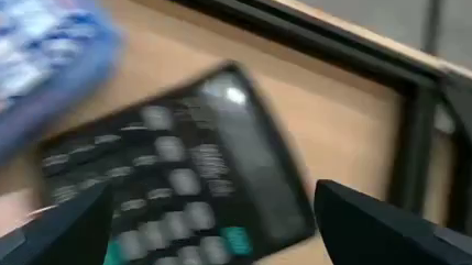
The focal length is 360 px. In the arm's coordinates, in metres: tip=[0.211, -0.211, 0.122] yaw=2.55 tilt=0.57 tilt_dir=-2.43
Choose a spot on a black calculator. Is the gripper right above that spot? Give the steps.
Black calculator: pixel (183, 190)
Going straight down, the gripper lands at: (169, 201)
Error right in the picture ≈ 0.009 m
Error up in the picture ≈ 0.006 m
Picture right, in the arm's axes = (cos(yaw), sin(yaw)) = (cos(2.55), sin(2.55)) = (-0.830, 0.558)
Picture up, in the arm's axes = (-sin(yaw), cos(yaw)) = (-0.558, -0.830)
Move = error right × picture right + error up × picture up = 0.009 × (-0.830, 0.558) + 0.006 × (-0.558, -0.830) = (-0.011, 0.000) m
Target = tip + move = (0.211, -0.211) + (-0.011, 0.000) = (0.200, -0.211) m
Distance to move = √((-0.011)² + 0.000²) = 0.011 m
Lined up (within 0.02 m)? 0.011 < 0.02, so yes
